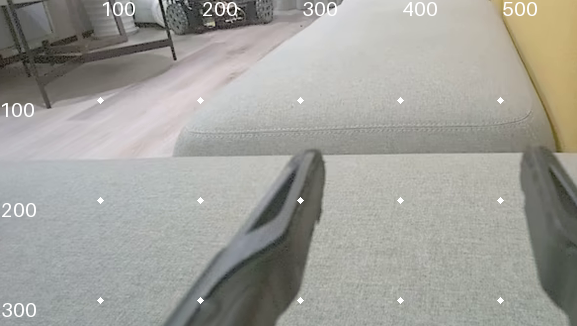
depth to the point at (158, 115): 195 cm
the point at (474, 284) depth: 28 cm
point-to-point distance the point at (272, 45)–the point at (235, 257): 278 cm
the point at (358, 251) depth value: 33 cm
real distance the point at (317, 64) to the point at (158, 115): 120 cm
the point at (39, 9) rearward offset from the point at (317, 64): 211 cm
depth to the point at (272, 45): 278 cm
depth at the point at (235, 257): 9 cm
